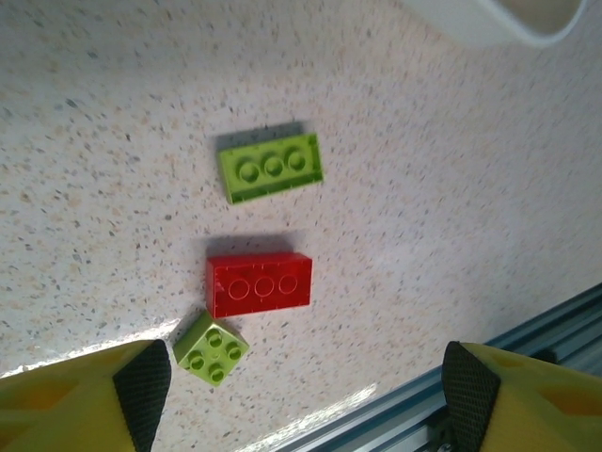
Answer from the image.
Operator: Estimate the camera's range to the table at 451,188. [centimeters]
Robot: 31.3 centimeters.
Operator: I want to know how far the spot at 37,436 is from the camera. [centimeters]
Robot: 5.2 centimeters.
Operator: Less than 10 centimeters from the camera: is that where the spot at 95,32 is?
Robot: No.
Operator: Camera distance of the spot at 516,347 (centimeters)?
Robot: 40.2 centimeters.
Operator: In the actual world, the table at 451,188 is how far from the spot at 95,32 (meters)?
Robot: 0.274 meters.
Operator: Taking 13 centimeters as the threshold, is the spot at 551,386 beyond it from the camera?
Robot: No.
